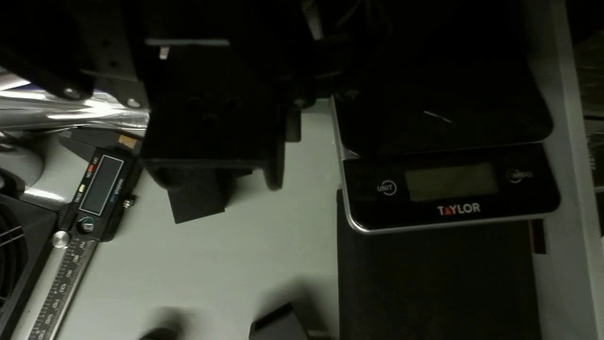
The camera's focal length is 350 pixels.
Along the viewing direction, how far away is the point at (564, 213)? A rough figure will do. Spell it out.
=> twenty-four centimetres
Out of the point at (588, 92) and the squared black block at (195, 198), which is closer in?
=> the squared black block at (195, 198)
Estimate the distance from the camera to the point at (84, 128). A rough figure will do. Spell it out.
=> twenty-five centimetres
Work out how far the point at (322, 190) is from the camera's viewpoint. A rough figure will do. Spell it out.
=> twenty-six centimetres
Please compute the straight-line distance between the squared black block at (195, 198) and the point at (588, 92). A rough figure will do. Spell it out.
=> forty-four centimetres
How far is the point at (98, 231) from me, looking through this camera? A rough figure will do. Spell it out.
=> twenty-three centimetres
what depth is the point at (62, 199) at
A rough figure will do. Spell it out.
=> twenty-five centimetres
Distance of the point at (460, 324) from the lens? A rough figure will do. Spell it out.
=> twenty-two centimetres
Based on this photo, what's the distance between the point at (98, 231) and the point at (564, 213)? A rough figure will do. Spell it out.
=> thirty-two centimetres
